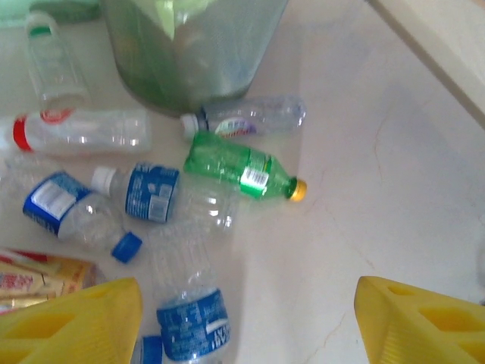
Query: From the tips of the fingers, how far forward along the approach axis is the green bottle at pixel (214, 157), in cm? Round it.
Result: 26 cm
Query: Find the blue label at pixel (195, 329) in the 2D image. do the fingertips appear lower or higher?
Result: Higher
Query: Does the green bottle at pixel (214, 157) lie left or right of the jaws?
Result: Left
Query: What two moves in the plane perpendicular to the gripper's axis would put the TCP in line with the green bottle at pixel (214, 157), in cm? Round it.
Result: 4 cm to the left and 6 cm down
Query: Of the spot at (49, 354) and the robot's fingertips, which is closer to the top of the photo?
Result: The robot's fingertips
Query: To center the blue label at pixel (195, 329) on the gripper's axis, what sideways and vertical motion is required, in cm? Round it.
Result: 4 cm to the left and 15 cm down
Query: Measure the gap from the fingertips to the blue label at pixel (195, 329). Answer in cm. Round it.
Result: 19 cm
